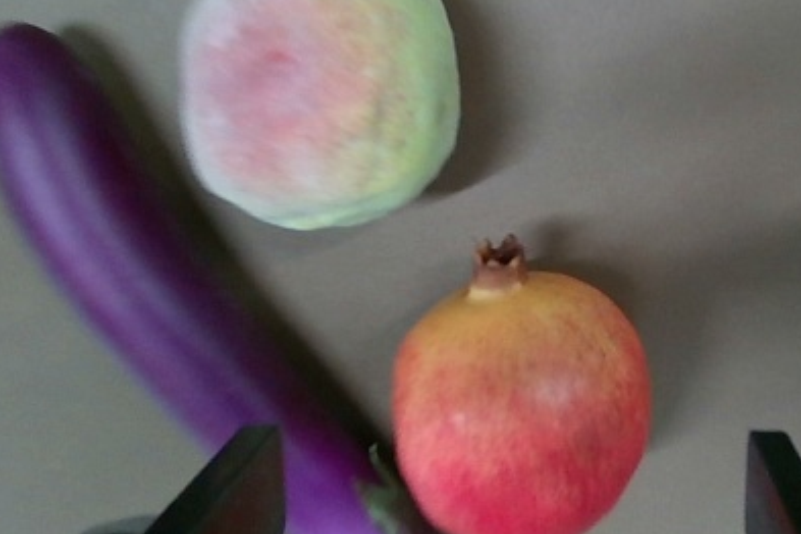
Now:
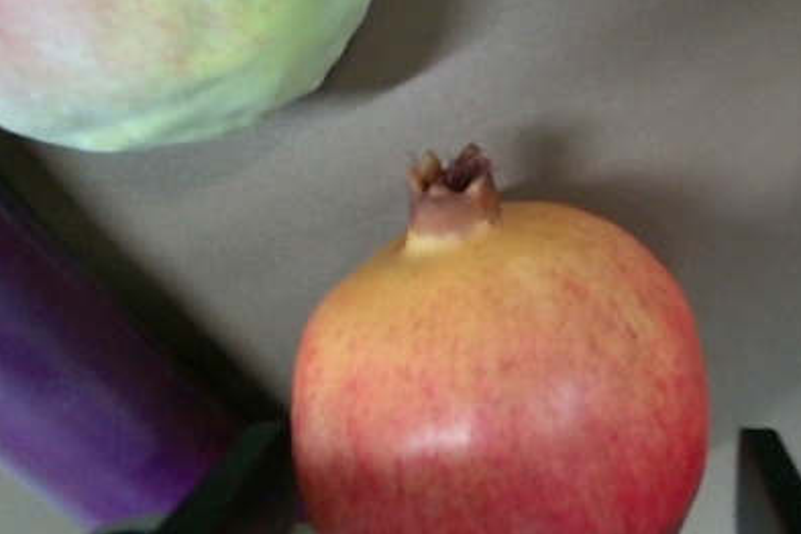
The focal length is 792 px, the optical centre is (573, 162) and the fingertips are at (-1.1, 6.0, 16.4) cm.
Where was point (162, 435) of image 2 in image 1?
[289, 413]
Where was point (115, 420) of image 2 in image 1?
[258, 402]
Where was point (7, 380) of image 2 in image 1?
[189, 370]
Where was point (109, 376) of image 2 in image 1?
[258, 372]
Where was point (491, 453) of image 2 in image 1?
[520, 414]
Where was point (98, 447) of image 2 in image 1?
[246, 419]
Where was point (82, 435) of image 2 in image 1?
[237, 410]
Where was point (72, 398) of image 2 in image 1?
[233, 385]
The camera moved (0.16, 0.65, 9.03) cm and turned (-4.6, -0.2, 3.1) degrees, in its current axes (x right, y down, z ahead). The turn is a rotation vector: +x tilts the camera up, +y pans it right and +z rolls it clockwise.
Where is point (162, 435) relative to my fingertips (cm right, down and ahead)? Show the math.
Same point in image 1: (289, 413)
Lens distortion: small
Without the rotation = (289, 413) rotated by (4.6, 0.2, -3.1) degrees = (310, 359)
Parallax in x = 310 - 162 = 148 px
Pixels from centre = 310 - 573 = -263 px
Depth = (focal length * move right - pixels from centre * move ahead) / parallax = (792 * 0.16 - (-263) * 9.03) / 148 = (126.72 - (-2374.89)) / 148 = 2501.61 / 148 = 16.9 cm
Right of the camera = (x - centre x) * depth / focal length = (162 - 573) * 16.9 / 792 = -8.8 cm
Down from the camera = (y - centre y) * depth / focal length = (435 - 162) * 16.9 / 792 = 5.8 cm
From the fingertips = (right, down, depth) - fingertips = (-8.8, 5.8, 16.9) - (-1.1, 6.0, 16.4) = (-7.7, -0.2, 0.5) cm
Between the fingers? no
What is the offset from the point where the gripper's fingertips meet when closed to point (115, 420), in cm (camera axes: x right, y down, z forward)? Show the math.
Same point in image 1: (258, 402)
Lens distortion: small
Without the rotation = (258, 402) rotated by (4.6, 0.2, -3.1) degrees = (279, 350)
Parallax in x = 279 - 115 = 164 px
Pixels from centre = 279 - 573 = -294 px
Depth = (focal length * move right - pixels from centre * move ahead) / parallax = (792 * 0.16 - (-294) * 9.03) / 164 = (126.72 - (-2654.82)) / 164 = 2781.54 / 164 = 17.0 cm
Right of the camera: about -10.0 cm
Down from the camera: about 5.6 cm
From the fingertips = (right, down, depth) - fingertips = (-10.0, 5.6, 17.0) - (-1.1, 6.0, 16.4) = (-8.9, -0.4, 0.6) cm
Between the fingers? no
